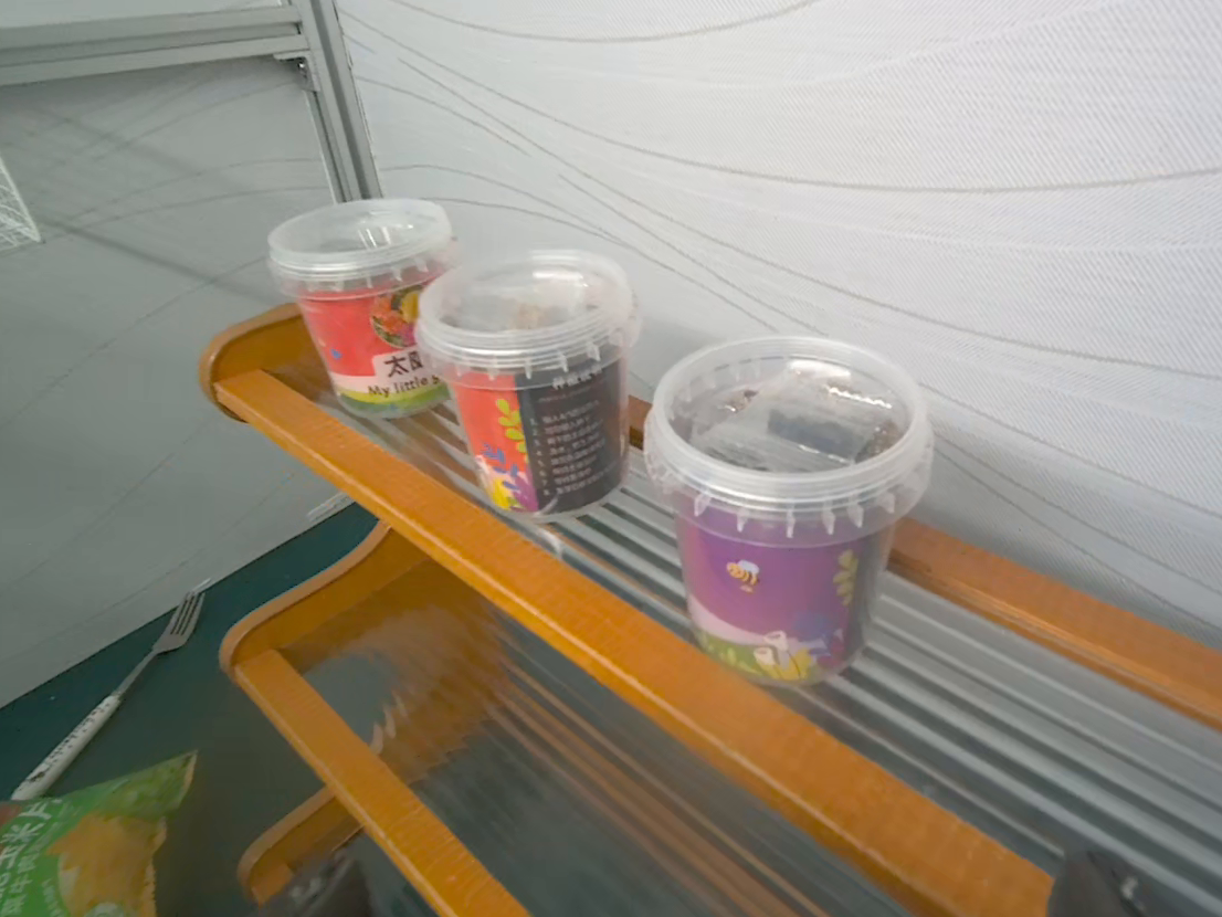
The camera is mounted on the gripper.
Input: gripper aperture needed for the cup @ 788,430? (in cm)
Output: I'd put it at 6.2 cm.
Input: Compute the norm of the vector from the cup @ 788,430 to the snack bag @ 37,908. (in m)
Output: Best guess: 0.498 m.
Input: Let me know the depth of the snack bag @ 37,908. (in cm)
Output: Looks like 40.5 cm.
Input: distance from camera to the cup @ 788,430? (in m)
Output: Depth: 0.189 m.
